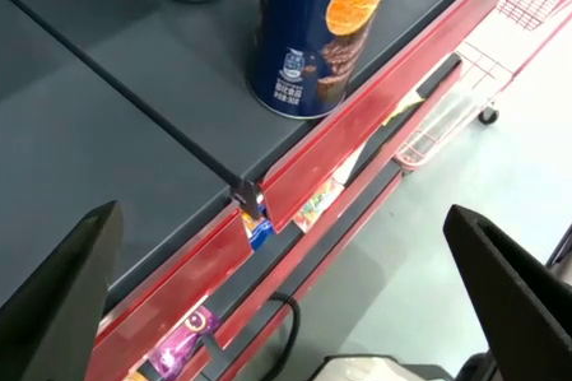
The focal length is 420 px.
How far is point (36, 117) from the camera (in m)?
0.24
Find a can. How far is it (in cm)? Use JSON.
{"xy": [314, 31], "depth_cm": 21.6}
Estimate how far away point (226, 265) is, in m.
0.25
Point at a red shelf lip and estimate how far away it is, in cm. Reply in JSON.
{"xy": [305, 166], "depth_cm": 27.5}
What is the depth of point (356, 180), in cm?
78.0
